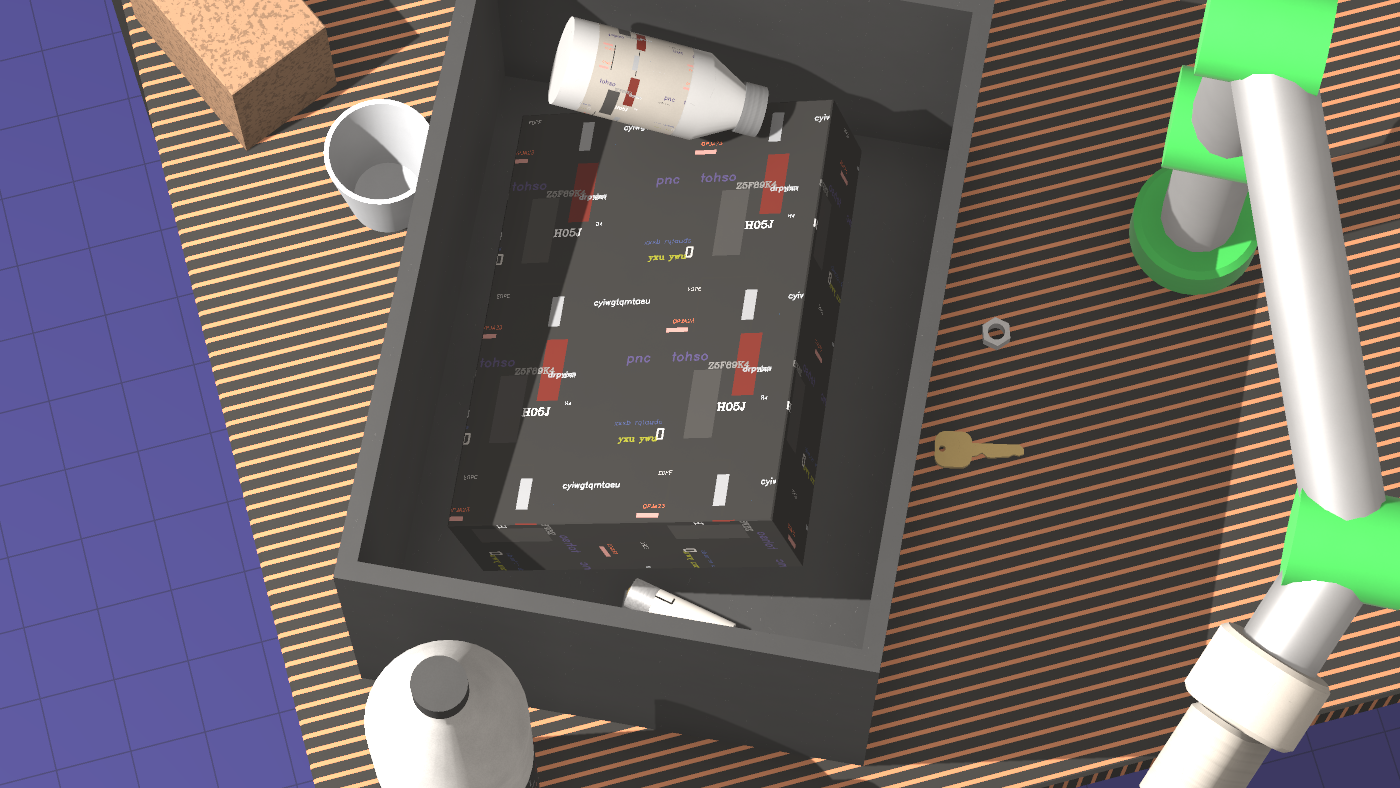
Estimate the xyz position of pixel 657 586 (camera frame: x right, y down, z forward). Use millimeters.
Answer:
(-25, 114, 2613)

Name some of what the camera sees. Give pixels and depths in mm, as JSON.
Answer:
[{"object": "bottle", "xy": [651, 83], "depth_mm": 2523}, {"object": "nut", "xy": [1000, 326], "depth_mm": 2662}]

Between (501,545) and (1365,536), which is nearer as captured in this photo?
(1365,536)

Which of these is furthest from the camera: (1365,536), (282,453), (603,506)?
(282,453)

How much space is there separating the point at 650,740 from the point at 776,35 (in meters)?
0.42

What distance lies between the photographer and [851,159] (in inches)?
102.16

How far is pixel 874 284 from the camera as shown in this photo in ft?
8.77

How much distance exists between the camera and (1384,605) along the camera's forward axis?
2338mm

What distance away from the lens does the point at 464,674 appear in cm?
227.9

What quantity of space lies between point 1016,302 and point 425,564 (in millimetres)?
392

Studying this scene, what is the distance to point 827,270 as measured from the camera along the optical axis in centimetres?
254.7

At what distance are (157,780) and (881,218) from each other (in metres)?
1.01

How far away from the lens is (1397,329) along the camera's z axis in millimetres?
2667

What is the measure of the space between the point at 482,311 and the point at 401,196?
9.8 cm

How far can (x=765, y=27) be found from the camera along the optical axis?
8.423 feet

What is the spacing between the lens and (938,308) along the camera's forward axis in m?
2.44

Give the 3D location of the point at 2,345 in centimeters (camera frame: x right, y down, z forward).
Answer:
(-56.1, -3.9, 355.0)

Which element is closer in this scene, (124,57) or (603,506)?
(603,506)
